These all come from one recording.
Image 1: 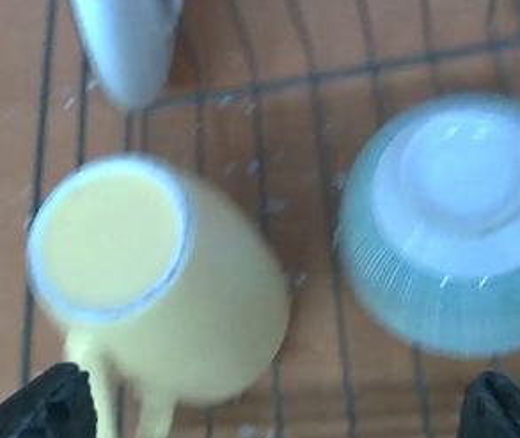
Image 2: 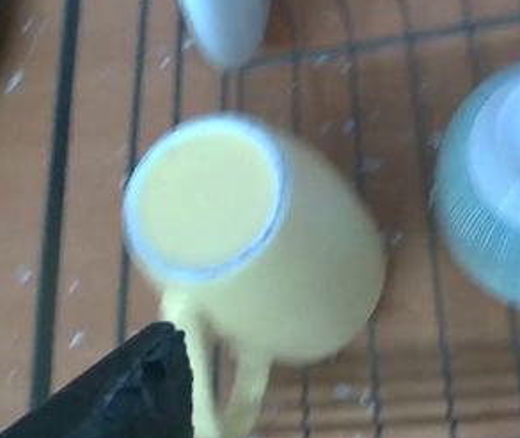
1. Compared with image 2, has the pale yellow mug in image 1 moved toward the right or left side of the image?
Left
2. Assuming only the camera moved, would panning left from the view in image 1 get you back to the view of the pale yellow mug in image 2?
Yes
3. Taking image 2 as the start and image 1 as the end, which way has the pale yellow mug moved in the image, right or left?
Left
